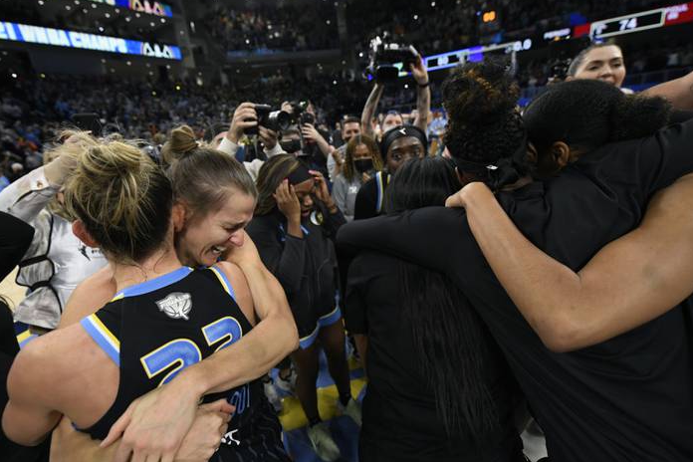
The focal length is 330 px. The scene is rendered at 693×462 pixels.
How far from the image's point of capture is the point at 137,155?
3.34 ft

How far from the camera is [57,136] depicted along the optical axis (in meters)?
1.75

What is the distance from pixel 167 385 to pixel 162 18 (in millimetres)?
27520

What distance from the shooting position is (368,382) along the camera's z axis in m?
1.45

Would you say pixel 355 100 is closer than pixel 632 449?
No

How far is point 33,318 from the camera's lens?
77.6 inches

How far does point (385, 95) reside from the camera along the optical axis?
74.6 feet

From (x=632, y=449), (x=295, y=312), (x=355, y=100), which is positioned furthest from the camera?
(x=355, y=100)

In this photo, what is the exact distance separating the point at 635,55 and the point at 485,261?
65.2 ft

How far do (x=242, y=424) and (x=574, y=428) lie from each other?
1.03m

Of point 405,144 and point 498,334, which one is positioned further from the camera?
point 405,144

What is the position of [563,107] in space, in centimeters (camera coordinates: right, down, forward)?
(68, -39, 106)

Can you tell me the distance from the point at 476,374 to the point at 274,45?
2974 cm

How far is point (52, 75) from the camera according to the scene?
17.4 metres

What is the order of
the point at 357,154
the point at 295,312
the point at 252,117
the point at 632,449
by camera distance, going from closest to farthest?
the point at 632,449
the point at 295,312
the point at 252,117
the point at 357,154

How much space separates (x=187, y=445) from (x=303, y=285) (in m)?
1.16

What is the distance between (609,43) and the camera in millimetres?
2303

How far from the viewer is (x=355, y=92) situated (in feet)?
80.9

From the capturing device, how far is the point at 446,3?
72.8 ft

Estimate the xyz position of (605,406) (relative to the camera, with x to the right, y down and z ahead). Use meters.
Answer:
(0.70, 0.48, 0.95)

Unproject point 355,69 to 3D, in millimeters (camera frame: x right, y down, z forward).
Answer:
(710, -13807, 27468)

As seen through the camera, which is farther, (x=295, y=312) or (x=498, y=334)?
(x=295, y=312)

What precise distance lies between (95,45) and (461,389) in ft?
81.6
